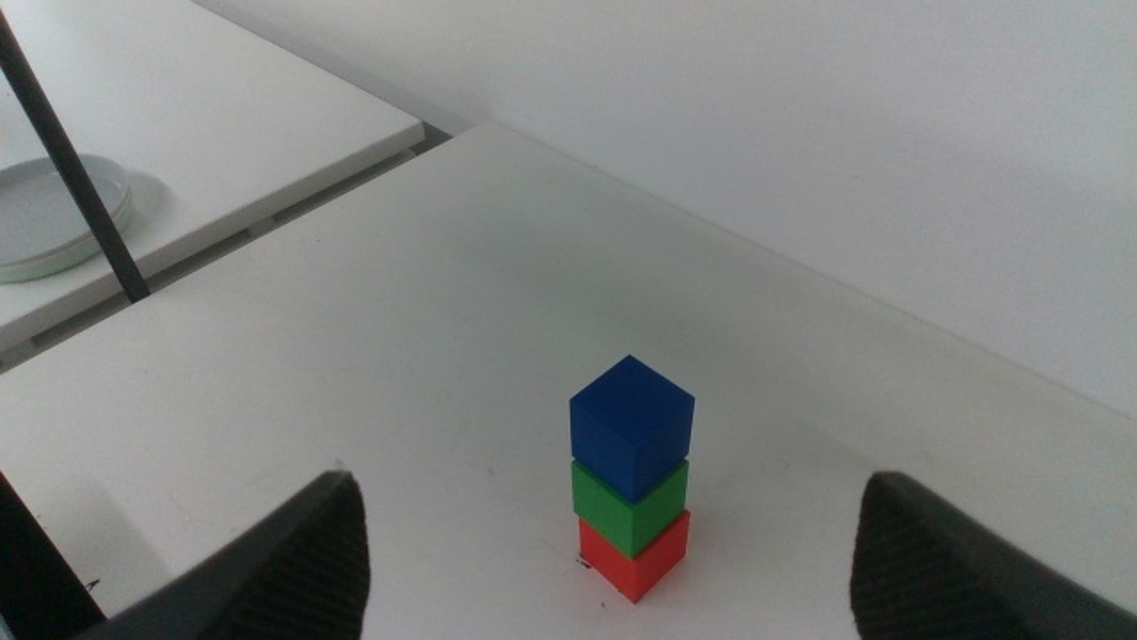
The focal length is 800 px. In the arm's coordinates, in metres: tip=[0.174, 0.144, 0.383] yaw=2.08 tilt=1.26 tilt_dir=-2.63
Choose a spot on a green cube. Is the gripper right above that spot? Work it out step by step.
Green cube: at (629, 523)
Spot straight below the gripper: below the image
Offset right in the image ≈ 0.023 m
Offset up in the image ≈ 0.212 m
Image right, in the arm's axes = (cos(yaw), sin(yaw)) = (cos(2.08), sin(2.08)) = (-0.487, 0.873)
Image up, in the arm's axes = (-sin(yaw), cos(yaw)) = (-0.873, -0.487)
Move = offset right · image right + offset up · image up = 0.023 · (-0.487, 0.873) + 0.212 · (-0.873, -0.487) = (-0.196, -0.083) m
Goal = tip + move = (0.174, 0.144) + (-0.196, -0.083) = (-0.022, 0.061) m
Length of the move = √((-0.196)² + (-0.083)²) = 0.213 m
Lined up (within 0.02 m)? 0.213 ≥ 0.02, so no
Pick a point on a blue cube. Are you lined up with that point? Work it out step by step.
Blue cube: at (629, 411)
Spot straight below the gripper: below the image
Offset right in the image ≈ 0.022 m
Offset up in the image ≈ 0.230 m
Image right, in the arm's axes = (cos(yaw), sin(yaw)) = (cos(2.08), sin(2.08)) = (-0.487, 0.873)
Image up, in the arm's axes = (-sin(yaw), cos(yaw)) = (-0.873, -0.487)
Move = offset right · image right + offset up · image up = 0.022 · (-0.487, 0.873) + 0.230 · (-0.873, -0.487) = (-0.212, -0.093) m
Goal = tip + move = (0.174, 0.144) + (-0.212, -0.093) = (-0.038, 0.051) m
Length of the move = √((-0.212)² + (-0.093)²) = 0.232 m
Lined up (within 0.02 m)? 0.232 ≥ 0.02, so no
